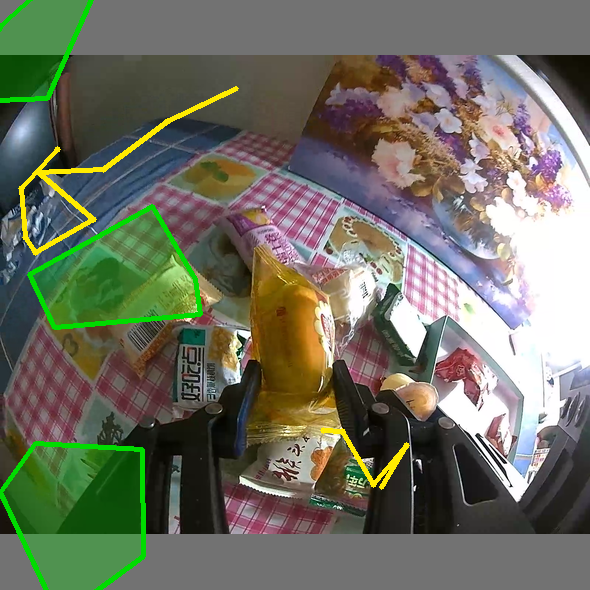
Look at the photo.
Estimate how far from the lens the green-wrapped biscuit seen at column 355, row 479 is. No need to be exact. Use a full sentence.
Relative to the camera, the green-wrapped biscuit seen at column 355, row 479 sits at a depth of 143 mm.
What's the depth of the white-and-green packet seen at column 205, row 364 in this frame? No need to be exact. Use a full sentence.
The white-and-green packet seen at column 205, row 364 has a depth from the camera of 154 mm.
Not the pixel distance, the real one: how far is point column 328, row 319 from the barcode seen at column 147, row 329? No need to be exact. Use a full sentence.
The distance from point column 328, row 319 to the barcode seen at column 147, row 329 is 135 mm.
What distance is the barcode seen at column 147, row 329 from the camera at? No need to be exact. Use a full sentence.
In camera coordinates, the barcode seen at column 147, row 329 has a depth of 148 mm.
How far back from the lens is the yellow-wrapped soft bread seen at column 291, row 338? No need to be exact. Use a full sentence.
The camera sees the yellow-wrapped soft bread seen at column 291, row 338 at a depth of 109 mm.
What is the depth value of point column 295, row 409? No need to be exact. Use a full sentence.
The picture puts point column 295, row 409 at a depth of 105 mm.
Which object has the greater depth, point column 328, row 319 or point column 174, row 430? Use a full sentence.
Out of point column 328, row 319 and point column 174, row 430, the one further from the camera is point column 328, row 319.
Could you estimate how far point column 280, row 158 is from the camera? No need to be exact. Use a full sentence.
Along the camera's viewing axis, point column 280, row 158 is 343 mm out.
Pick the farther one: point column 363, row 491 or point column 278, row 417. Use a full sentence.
Of point column 363, row 491 and point column 278, row 417, the more remote from the camera is point column 363, row 491.
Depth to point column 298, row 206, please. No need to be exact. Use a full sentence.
The distance from the camera to point column 298, row 206 is 292 mm.
